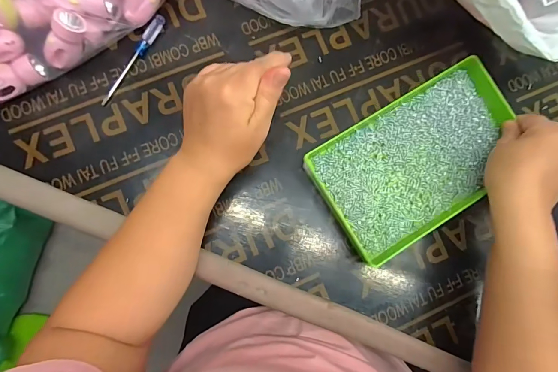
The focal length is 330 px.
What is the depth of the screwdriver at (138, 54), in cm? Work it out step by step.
Edge pixels: (164, 17), (101, 104)
Actual size across the view ≈ 12.7 cm
Apparent size = √((164 − 101)² + (104 − 17)²) = 107 px
Distance = focal length × actual size ÷ apparent size = 330 × 12.7 ÷ 107 = 39.2 cm
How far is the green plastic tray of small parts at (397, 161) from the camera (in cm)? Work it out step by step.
Edge pixels: (333, 215), (509, 106)
Actual size across the view ≈ 24.7 cm
Apparent size = √((509 − 333)² + (215 − 106)²) = 207 px
Distance = focal length × actual size ÷ apparent size = 330 × 24.7 ÷ 207 = 39.4 cm
